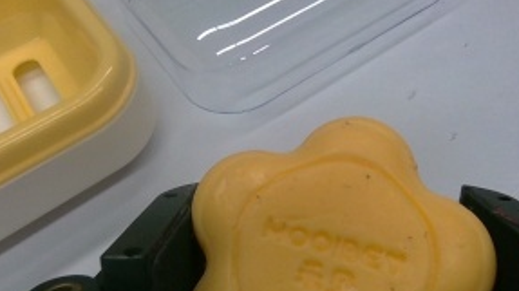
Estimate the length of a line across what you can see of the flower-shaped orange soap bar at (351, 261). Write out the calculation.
Actual span ≈ 5.3 cm
Edges: (207, 253), (494, 270)
Apparent span = √((494 − 207)² + (270 − 253)²) = 288 px
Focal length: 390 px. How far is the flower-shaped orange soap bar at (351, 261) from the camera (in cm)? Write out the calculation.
Depth = focal length × actual span ÷ apparent span = 390 × 5.3 ÷ 288 = 7.2 cm
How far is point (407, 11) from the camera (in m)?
0.167
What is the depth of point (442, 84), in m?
0.147
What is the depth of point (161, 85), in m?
0.152
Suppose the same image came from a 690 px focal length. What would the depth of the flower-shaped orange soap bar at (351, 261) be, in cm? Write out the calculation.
Depth = focal length × actual span ÷ apparent span = 690 × 5.3 ÷ 288 = 12.7 cm
